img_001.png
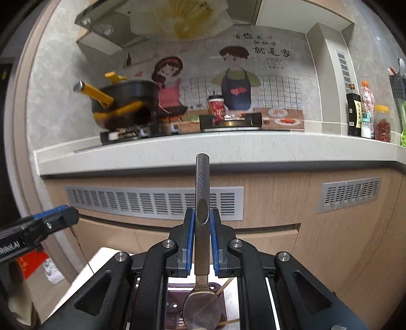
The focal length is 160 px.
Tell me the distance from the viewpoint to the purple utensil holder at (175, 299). 0.203 meters.
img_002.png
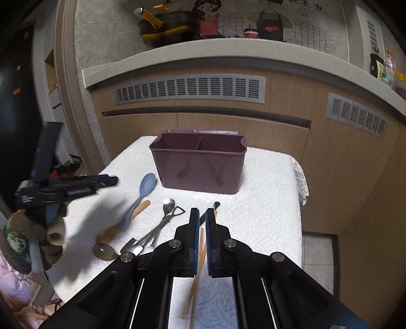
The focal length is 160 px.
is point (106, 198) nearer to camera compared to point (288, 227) No.
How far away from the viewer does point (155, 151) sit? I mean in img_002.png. 0.297 meters.
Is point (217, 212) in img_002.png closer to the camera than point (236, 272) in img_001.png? No.
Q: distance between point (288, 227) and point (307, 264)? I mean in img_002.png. 0.635 meters.
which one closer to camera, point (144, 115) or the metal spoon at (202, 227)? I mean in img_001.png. The metal spoon at (202, 227).
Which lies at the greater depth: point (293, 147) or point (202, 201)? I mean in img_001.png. Point (293, 147).
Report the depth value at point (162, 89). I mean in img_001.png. 0.808 meters.
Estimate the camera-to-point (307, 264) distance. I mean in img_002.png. 0.571 meters.
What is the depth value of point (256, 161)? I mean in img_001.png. 0.267 meters.
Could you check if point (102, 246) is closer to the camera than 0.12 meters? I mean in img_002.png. No.
